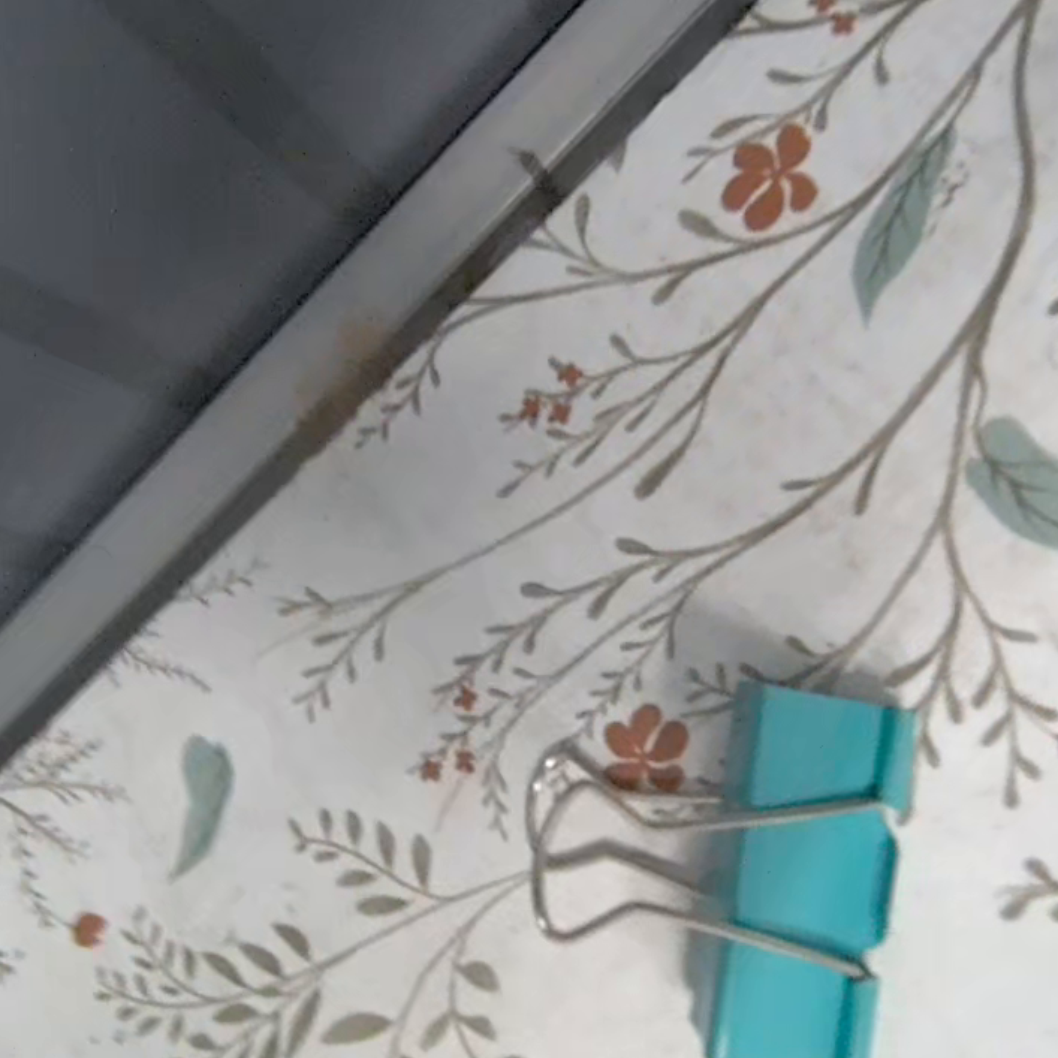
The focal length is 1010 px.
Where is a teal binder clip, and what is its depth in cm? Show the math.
Position in the image: (808, 799)
Opposite edges: (528, 840), (891, 898)
Apparent span = √((891 - 528)² + (898 - 840)²) = 368 px
True span ≈ 5.8 cm
Depth = focal length · true span / apparent span = 1010 · 5.8 / 368 = 15.9 cm
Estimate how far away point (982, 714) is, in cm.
14.8
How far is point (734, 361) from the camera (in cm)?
16.7
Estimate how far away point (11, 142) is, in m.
0.164
